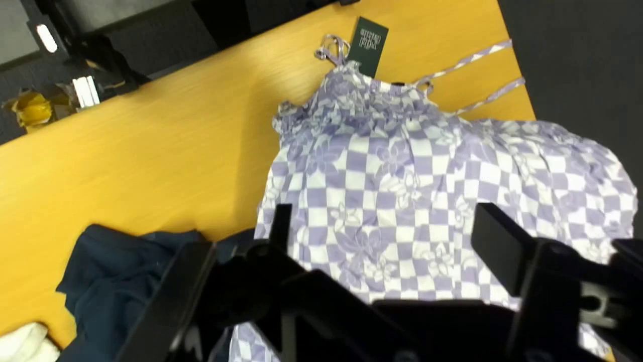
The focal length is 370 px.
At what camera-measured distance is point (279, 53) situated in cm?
42.6

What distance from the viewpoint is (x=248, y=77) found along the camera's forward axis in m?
0.42

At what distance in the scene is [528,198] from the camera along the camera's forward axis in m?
0.30

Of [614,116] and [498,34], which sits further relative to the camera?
[614,116]

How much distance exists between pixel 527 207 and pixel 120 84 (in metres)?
0.40

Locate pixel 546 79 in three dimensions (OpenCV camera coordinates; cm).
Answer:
(75.5, -34.3, 123.6)

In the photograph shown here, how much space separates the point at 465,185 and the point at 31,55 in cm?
37.7

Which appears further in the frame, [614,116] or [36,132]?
[614,116]

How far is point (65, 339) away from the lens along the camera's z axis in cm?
42.7

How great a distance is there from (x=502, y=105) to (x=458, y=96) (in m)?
0.06

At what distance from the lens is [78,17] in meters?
0.31

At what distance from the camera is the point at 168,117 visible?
41.6 cm

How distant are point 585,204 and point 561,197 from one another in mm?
20

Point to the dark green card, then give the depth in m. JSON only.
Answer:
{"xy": [369, 48], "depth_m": 0.436}

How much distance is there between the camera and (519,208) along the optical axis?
0.29 m

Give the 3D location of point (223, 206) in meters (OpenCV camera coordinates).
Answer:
(-0.114, 0.030, 0.433)

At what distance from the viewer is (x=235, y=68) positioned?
0.42 meters

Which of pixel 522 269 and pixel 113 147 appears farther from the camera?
pixel 113 147
